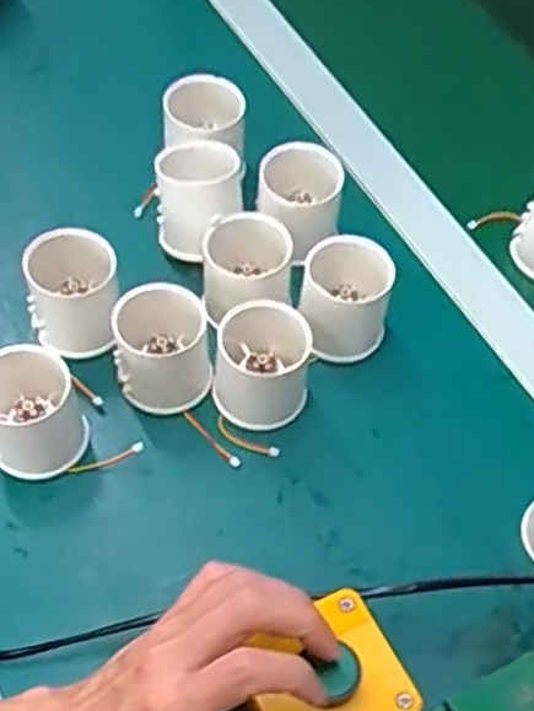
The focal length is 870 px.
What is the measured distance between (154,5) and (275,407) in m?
0.404

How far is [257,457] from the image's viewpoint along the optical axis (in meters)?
0.493

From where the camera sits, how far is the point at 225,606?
341mm

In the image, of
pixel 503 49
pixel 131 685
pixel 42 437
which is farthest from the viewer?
pixel 503 49

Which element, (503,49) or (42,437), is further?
(503,49)

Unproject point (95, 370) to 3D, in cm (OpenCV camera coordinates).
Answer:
(-10.0, 1.1, 52.0)

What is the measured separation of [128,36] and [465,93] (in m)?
0.656

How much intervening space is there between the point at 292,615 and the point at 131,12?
568mm

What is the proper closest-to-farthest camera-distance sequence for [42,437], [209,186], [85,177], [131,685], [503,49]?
1. [131,685]
2. [42,437]
3. [209,186]
4. [85,177]
5. [503,49]

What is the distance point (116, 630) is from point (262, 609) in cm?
11.3

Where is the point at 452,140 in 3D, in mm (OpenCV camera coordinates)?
(267, -295, 1330)

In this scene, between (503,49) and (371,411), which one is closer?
(371,411)

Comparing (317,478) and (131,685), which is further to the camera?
(317,478)

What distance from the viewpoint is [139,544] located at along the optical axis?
455 mm

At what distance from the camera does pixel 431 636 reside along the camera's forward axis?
1.418 ft

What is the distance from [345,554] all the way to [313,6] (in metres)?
0.764

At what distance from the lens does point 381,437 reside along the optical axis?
1.679 ft

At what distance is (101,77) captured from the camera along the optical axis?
0.817 metres

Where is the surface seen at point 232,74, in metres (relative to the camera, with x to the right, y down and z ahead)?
(-0.030, -0.244, 0.853)

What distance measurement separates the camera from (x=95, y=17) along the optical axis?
74.7cm

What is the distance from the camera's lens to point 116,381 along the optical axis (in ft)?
1.680

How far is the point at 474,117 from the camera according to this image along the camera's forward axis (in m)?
1.332

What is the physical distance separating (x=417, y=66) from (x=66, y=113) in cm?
55.5
